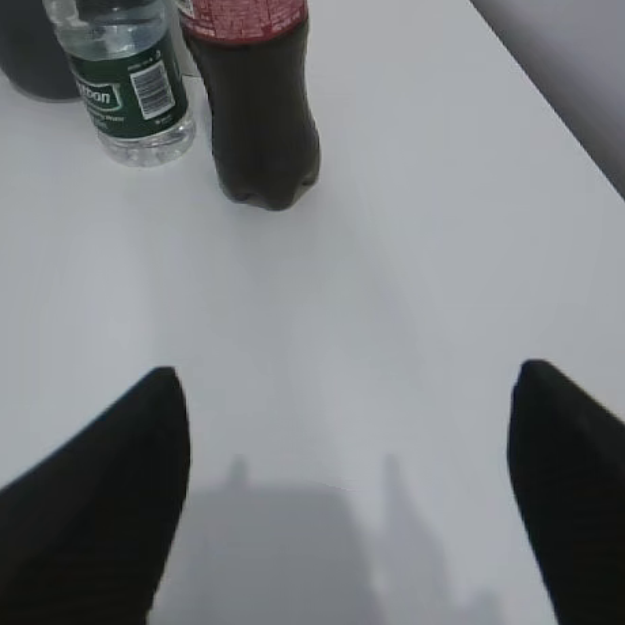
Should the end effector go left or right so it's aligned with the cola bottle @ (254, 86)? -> left
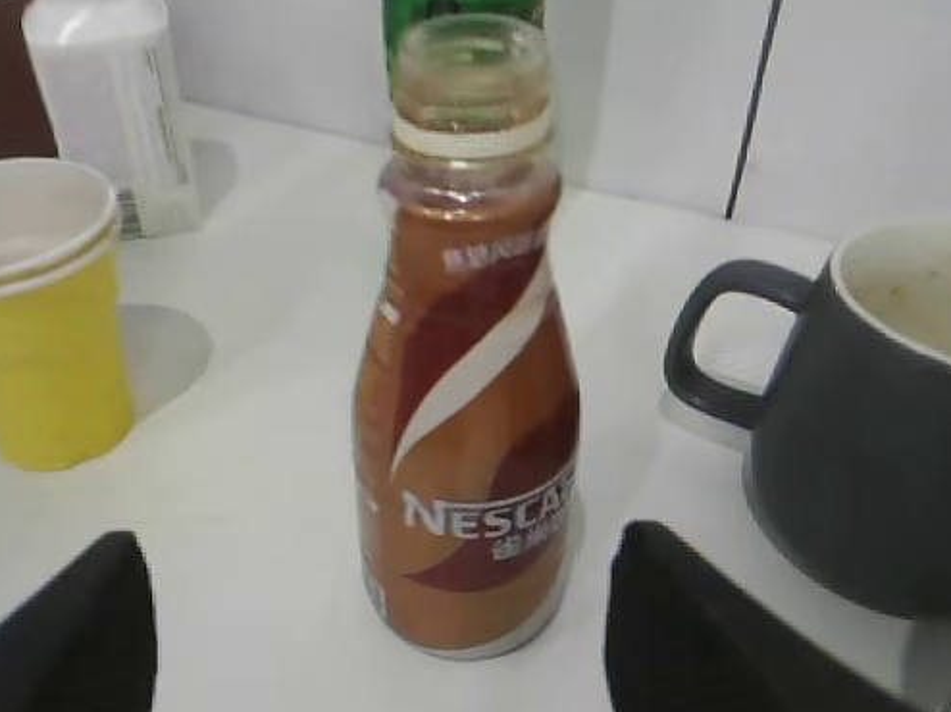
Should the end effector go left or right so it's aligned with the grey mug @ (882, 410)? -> right
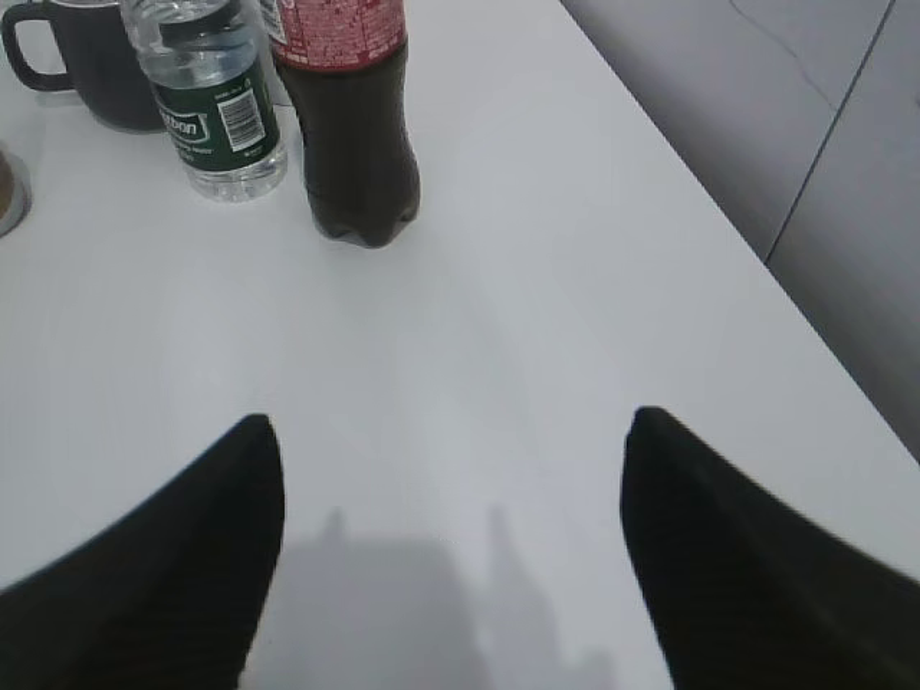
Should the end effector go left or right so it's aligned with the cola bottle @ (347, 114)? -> left
